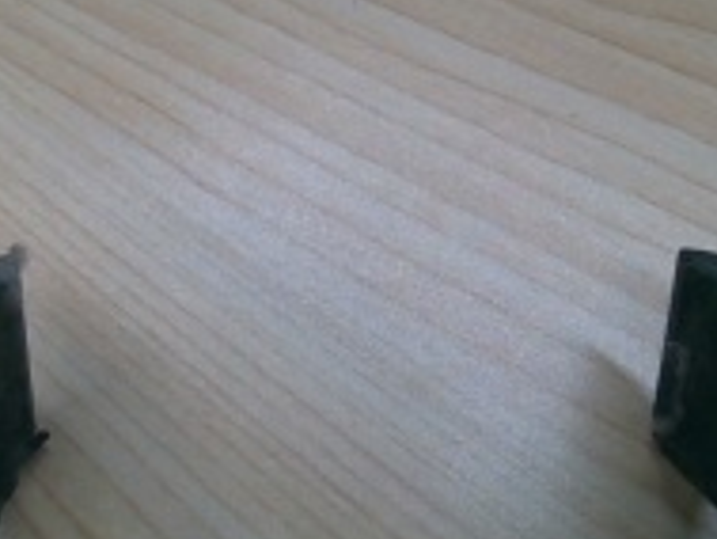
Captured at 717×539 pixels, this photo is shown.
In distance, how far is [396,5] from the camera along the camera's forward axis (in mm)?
151

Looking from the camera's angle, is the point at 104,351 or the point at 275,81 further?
the point at 275,81

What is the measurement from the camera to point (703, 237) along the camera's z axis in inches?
5.29

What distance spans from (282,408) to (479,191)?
0.05 m

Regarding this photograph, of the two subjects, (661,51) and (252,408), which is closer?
(252,408)

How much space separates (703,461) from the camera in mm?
90

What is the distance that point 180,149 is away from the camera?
0.13 metres

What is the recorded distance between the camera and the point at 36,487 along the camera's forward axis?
0.347 ft

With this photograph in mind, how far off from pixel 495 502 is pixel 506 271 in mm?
35

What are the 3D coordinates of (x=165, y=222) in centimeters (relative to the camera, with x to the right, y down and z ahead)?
(-3.0, -0.7, 12.6)

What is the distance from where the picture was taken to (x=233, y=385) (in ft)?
0.38

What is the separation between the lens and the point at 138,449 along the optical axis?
10.9cm

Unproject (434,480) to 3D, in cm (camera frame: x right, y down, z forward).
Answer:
(1.0, 2.8, 11.2)

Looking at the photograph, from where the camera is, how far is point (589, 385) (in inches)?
4.75

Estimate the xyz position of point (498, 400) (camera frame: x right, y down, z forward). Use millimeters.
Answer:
(19, 18, 118)

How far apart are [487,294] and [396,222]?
0.058 ft

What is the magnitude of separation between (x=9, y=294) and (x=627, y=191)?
9.7cm

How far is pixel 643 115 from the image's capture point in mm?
144

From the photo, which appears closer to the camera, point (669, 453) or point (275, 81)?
point (669, 453)

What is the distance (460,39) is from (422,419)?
0.232 ft

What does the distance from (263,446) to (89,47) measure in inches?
3.05
